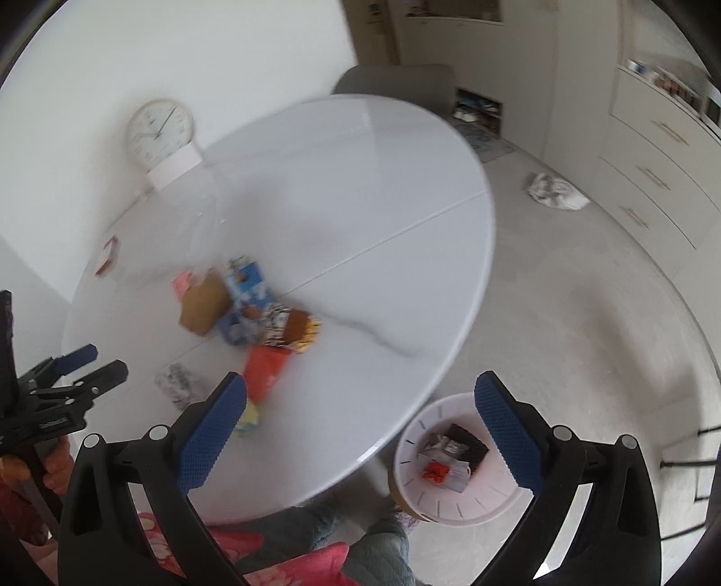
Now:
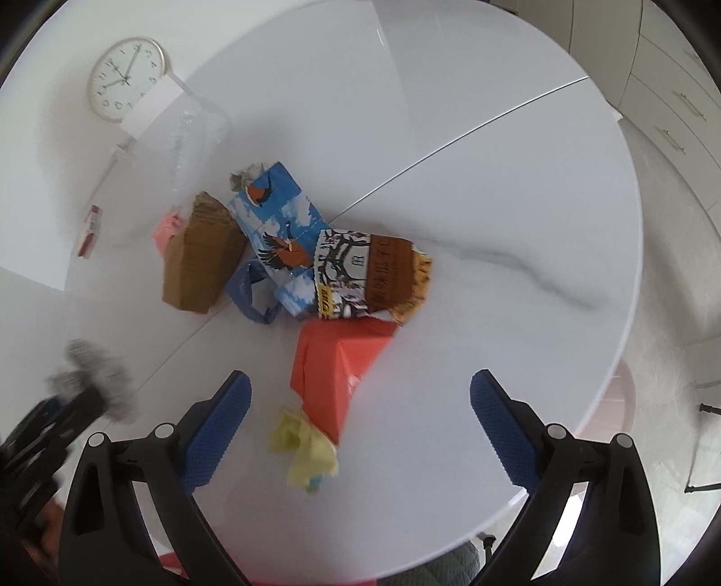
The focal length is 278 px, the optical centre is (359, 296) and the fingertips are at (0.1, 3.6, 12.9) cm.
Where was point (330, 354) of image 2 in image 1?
[262, 363]
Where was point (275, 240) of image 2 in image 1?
[246, 303]
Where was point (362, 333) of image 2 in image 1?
[279, 354]
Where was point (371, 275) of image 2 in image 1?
[287, 326]
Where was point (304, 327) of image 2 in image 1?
[252, 348]
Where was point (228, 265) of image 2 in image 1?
[219, 312]
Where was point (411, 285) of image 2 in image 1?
[302, 334]
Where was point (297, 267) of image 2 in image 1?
[253, 319]
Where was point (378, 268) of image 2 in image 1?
[290, 324]
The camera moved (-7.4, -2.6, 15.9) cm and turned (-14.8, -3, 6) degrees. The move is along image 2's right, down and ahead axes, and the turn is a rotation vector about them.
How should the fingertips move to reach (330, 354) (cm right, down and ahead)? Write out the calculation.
In image 1: (262, 363)
Lens distortion: too large to triangulate
Estimated depth ≈ 14.5 cm
Right of the camera = (x - centre x) × depth / focal length = (330 - 359) × 14.5 / 278 = -1.5 cm
Down from the camera = (y - centre y) × depth / focal length = (354 - 296) × 14.5 / 278 = 3.0 cm
From the fingertips = (right, down, depth) - fingertips = (-1.5, 3.0, 14.5) - (0.1, 3.6, 12.9) = (-1.6, -0.6, 1.6) cm
Between the fingers? no
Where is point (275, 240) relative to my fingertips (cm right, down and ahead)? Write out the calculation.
In image 1: (246, 303)
Lens distortion: too large to triangulate
Estimated depth ≈ 16.9 cm
Right of the camera ≈ -5.4 cm
Down from the camera ≈ -3.6 cm
From the fingertips = (right, down, depth) - fingertips = (-5.4, -3.6, 16.9) - (0.1, 3.6, 12.9) = (-5.5, -7.2, 4.0) cm
Between the fingers? no
